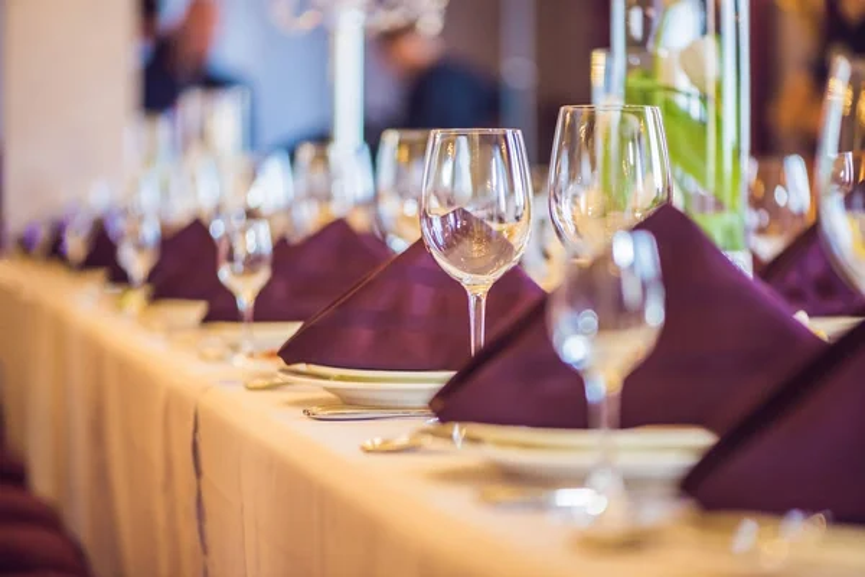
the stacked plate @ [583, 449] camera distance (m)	1.3
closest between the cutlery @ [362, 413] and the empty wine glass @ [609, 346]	empty wine glass
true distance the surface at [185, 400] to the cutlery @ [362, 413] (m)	0.3
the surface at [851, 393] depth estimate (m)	1.2
